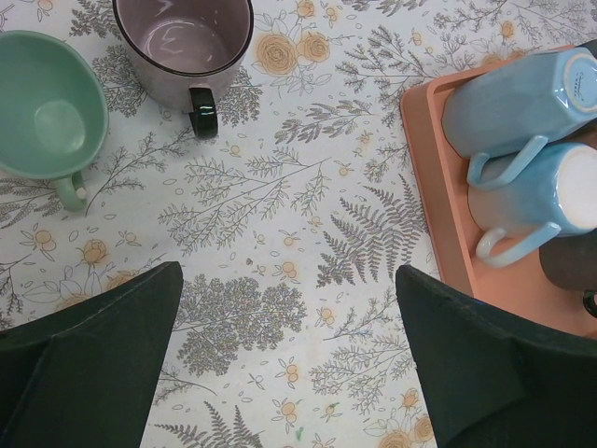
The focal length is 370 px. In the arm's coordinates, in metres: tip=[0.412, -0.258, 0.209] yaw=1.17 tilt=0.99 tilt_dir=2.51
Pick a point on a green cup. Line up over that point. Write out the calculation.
Green cup: at (52, 102)
Spot straight below the gripper: (222, 261)
Error right in the image ≈ -0.136 m
Error up in the image ≈ 0.124 m
Image right, in the arm's axes = (cos(yaw), sin(yaw)) = (cos(1.17), sin(1.17)) = (0.390, 0.921)
Image up, in the arm's axes = (-sin(yaw), cos(yaw)) = (-0.921, 0.390)
Move = error right · image right + error up · image up = -0.136 · (0.390, 0.921) + 0.124 · (-0.921, 0.390) = (-0.167, -0.077) m
New position = tip + move = (0.412, -0.258) + (-0.167, -0.077) = (0.245, -0.335) m
Length of the move = √((-0.167)² + (-0.077)²) = 0.184 m
Already lined up (within 0.02 m)? 0.184 ≥ 0.02, so no
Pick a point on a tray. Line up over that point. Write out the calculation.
Tray: at (519, 288)
Spot straight below the gripper: (222, 261)
Error right in the image ≈ 0.327 m
Error up in the image ≈ -0.030 m
Image right, in the arm's axes = (cos(yaw), sin(yaw)) = (cos(1.17), sin(1.17)) = (0.390, 0.921)
Image up, in the arm's axes = (-sin(yaw), cos(yaw)) = (-0.921, 0.390)
Move = error right · image right + error up · image up = 0.327 · (0.390, 0.921) + (-0.030) · (-0.921, 0.390) = (0.155, 0.289) m
New position = tip + move = (0.412, -0.258) + (0.155, 0.289) = (0.567, 0.031) m
Length of the move = √(0.155² + 0.289²) = 0.328 m
Already lined up (within 0.02 m)? 0.328 ≥ 0.02, so no
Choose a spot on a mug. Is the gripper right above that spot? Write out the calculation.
Mug: at (525, 105)
Spot straight below the gripper: (222, 261)
Error right in the image ≈ 0.226 m
Error up in the image ≈ 0.131 m
Image right, in the arm's axes = (cos(yaw), sin(yaw)) = (cos(1.17), sin(1.17)) = (0.390, 0.921)
Image up, in the arm's axes = (-sin(yaw), cos(yaw)) = (-0.921, 0.390)
Move = error right · image right + error up · image up = 0.226 · (0.390, 0.921) + 0.131 · (-0.921, 0.390) = (-0.033, 0.259) m
New position = tip + move = (0.412, -0.258) + (-0.033, 0.259) = (0.379, 0.001) m
Length of the move = √((-0.033)² + 0.259²) = 0.261 m
Lined up (within 0.02 m)? 0.261 ≥ 0.02, so no
